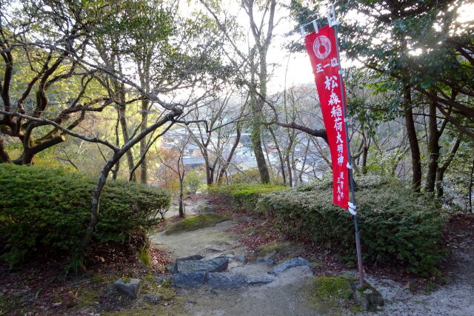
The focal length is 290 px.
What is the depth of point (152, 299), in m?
3.58
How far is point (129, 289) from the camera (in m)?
3.55
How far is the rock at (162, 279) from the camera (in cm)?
422.9
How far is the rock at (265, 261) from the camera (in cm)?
528.7
